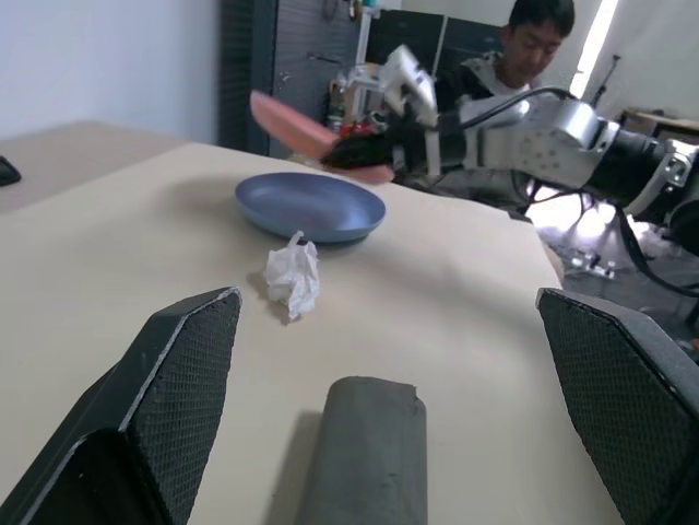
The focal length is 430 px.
the point at (x=647, y=182) observed depth: 14.3 inches
the point at (x=523, y=137) camera depth: 15.5 inches
real distance the light blue plate at (x=309, y=206) to the point at (x=141, y=504): 20.6 inches
measured distance the point at (x=589, y=354) to the point at (x=523, y=137): 14.2 inches
the light blue plate at (x=309, y=206) camera depth: 22.5 inches
